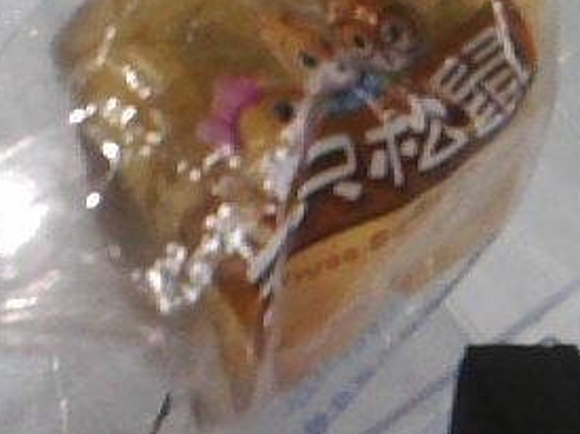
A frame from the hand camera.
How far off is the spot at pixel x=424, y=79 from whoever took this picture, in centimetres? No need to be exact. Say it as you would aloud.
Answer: Fifteen centimetres.
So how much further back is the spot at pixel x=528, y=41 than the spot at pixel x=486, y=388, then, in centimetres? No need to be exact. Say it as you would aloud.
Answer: Six centimetres.
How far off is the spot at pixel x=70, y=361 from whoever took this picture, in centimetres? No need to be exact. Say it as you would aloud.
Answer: Twenty-nine centimetres.
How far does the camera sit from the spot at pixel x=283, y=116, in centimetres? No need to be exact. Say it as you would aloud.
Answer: Fourteen centimetres.
